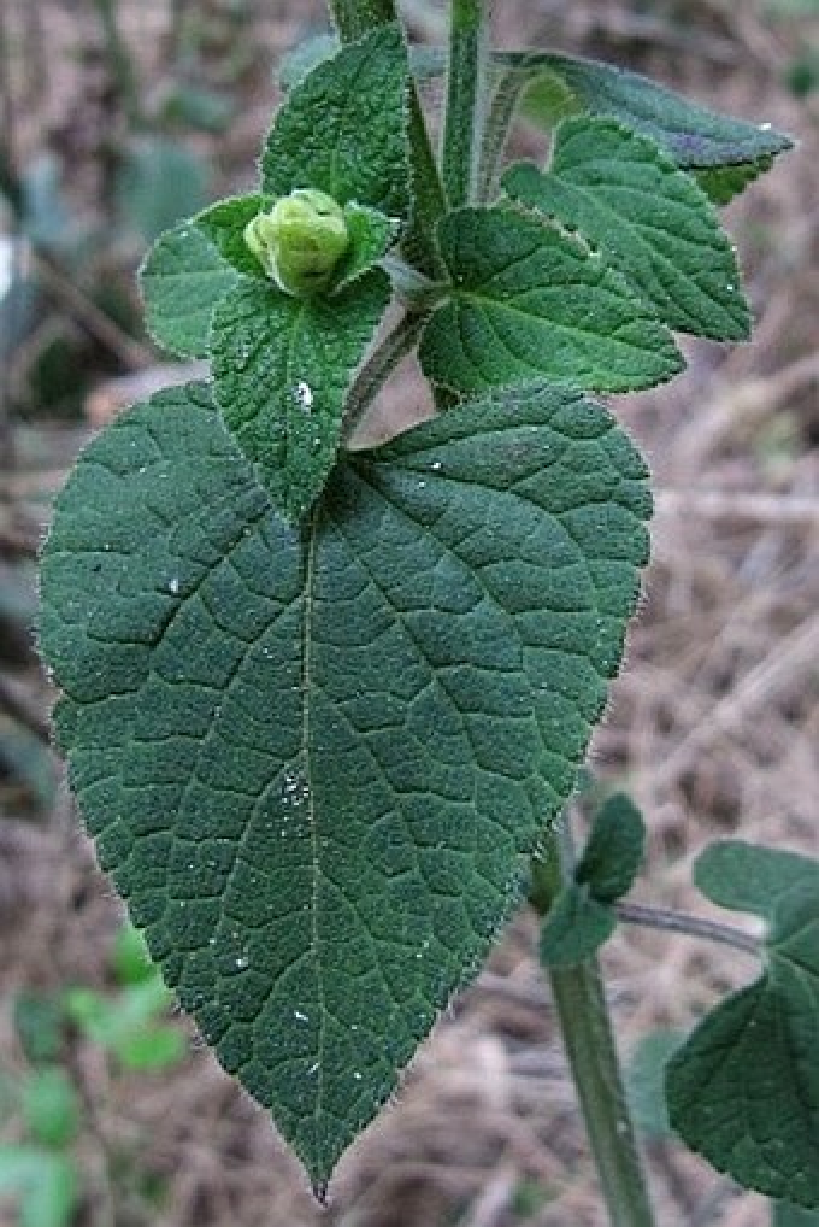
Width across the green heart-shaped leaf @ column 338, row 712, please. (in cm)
About 7.2cm.
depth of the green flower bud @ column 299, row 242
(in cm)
It's roughly 32.9cm from the lens.
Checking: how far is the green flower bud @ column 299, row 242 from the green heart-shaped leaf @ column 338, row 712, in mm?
52mm
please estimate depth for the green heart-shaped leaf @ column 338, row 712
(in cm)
Close to 32.2cm.
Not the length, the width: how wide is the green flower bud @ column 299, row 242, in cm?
My estimate is 1.1cm.
